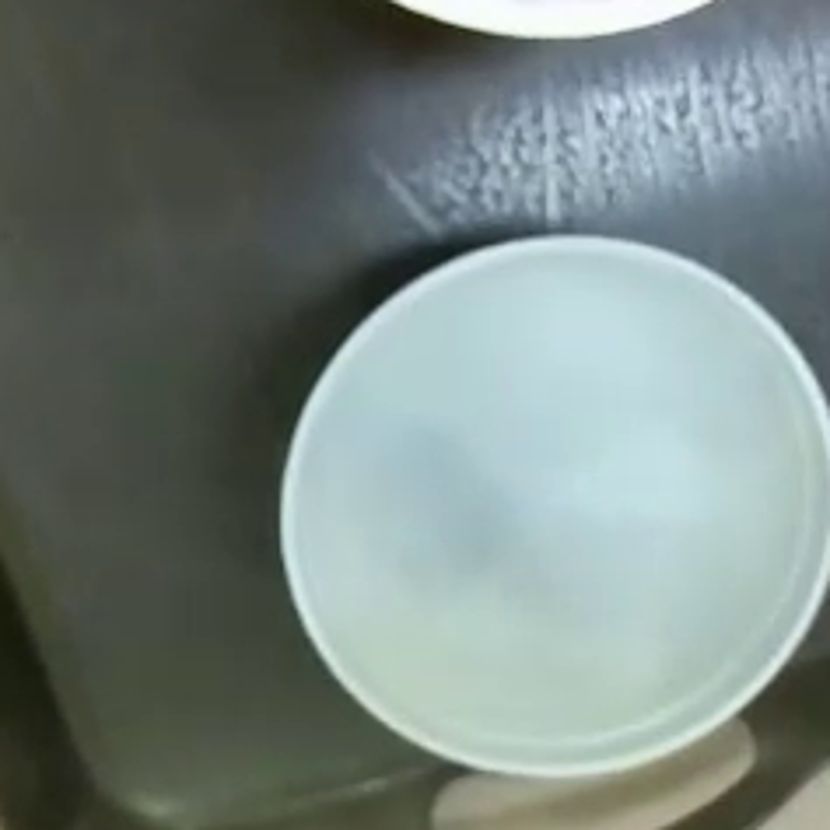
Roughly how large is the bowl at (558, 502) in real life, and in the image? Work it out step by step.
True size ≈ 11.3 cm
Opposite edges: (340, 684), (813, 378)
Apparent size = sqrt((813 - 340)^2 + (684 - 378)^2) = 563 px
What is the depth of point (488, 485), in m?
0.28
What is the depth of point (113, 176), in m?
0.28
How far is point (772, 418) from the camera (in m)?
0.26
